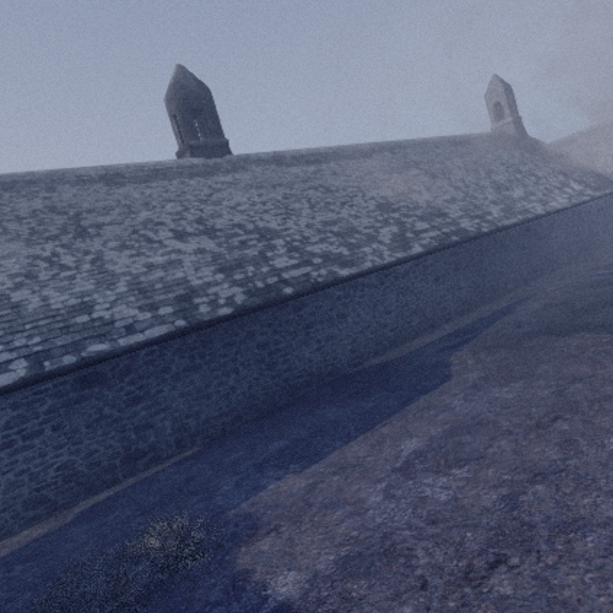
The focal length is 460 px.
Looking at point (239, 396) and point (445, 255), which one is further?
point (445, 255)

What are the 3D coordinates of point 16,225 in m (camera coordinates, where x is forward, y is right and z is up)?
(14.41, -8.15, 2.37)

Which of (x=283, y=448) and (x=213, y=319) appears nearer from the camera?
(x=283, y=448)

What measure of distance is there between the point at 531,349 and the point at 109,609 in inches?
377

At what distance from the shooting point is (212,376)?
41.0 feet

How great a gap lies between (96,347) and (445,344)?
9.52 metres

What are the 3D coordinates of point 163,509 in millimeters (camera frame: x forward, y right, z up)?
(8999, -2520, -3640)

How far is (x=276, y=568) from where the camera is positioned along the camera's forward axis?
5.99 meters

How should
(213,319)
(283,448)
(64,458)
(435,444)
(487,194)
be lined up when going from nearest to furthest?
(435,444), (283,448), (64,458), (213,319), (487,194)

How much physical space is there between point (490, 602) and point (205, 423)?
358 inches

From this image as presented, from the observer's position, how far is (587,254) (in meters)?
23.5

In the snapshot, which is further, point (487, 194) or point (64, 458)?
point (487, 194)

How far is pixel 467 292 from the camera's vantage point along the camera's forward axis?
17990 millimetres

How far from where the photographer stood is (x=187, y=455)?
11625 millimetres

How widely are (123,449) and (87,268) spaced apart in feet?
16.3

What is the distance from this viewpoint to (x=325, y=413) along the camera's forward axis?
11.3 metres

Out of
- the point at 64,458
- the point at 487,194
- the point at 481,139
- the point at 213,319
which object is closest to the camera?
the point at 64,458

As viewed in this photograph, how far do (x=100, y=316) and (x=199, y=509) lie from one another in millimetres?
5716

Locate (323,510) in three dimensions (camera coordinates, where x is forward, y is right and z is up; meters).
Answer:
(6.93, 0.29, -2.96)

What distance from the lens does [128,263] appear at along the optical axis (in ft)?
44.9

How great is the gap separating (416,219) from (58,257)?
40.8ft

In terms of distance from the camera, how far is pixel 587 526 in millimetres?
4677

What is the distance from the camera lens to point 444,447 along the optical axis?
7.55 m
